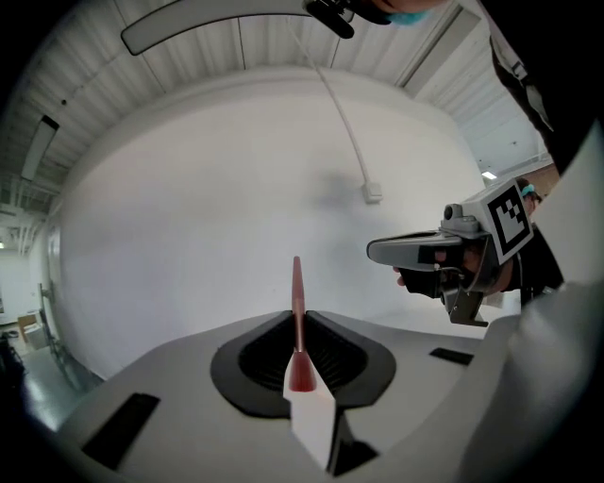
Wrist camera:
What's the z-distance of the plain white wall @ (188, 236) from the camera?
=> 52.6cm
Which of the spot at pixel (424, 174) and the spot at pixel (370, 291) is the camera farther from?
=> the spot at pixel (424, 174)
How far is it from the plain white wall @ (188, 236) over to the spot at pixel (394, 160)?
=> 112.5cm
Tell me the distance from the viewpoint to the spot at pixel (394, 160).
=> 66.4cm
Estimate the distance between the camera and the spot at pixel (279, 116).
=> 61.0cm
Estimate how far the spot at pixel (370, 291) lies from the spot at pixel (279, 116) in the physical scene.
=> 99.3cm
